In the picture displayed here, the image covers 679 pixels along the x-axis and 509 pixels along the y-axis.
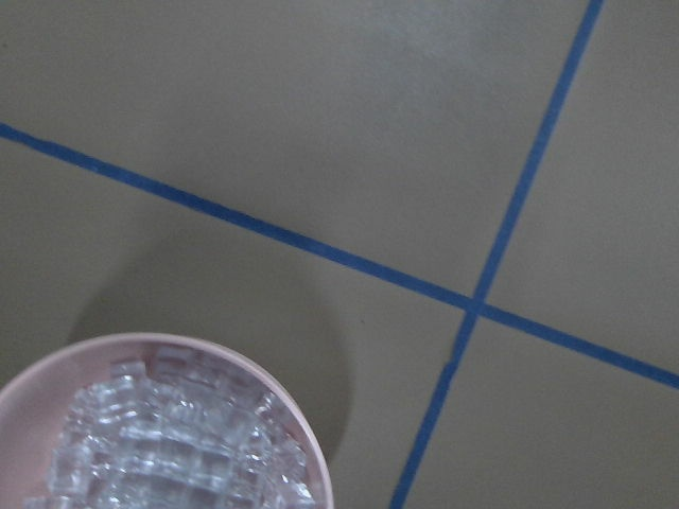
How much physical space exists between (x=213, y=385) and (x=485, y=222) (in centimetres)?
21.6

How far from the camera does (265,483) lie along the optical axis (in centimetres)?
30.3

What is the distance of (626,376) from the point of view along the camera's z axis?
358 millimetres

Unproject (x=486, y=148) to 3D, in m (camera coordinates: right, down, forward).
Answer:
(0.105, -0.075, 0.354)

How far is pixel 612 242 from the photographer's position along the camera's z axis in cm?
35.6

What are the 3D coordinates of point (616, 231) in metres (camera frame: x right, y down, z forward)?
(0.201, -0.015, 0.356)

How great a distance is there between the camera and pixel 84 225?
0.35 m

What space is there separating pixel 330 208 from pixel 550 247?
162 mm

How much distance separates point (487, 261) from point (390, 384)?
0.11 metres

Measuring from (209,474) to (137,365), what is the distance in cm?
8.0

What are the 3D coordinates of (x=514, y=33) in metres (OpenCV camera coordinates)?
(0.125, -0.158, 0.353)

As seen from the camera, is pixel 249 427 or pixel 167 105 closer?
pixel 249 427

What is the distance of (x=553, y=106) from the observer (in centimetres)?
35.4

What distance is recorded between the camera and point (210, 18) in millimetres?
351

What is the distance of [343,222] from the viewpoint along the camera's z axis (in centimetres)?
35.3

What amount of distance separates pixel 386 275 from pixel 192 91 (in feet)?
0.63

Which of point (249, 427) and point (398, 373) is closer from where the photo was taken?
point (249, 427)

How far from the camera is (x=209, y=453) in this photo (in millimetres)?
294

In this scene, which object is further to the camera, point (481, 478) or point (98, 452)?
point (481, 478)

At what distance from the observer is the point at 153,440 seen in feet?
0.96

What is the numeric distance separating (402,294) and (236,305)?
0.12 meters
